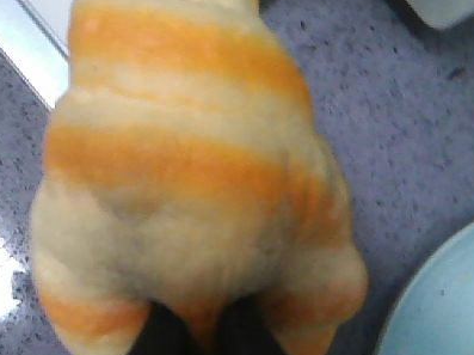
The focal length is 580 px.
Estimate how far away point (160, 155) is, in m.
0.105
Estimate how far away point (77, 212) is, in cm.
10.8
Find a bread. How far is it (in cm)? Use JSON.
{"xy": [192, 194], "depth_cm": 10.5}
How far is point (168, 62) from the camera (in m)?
0.112
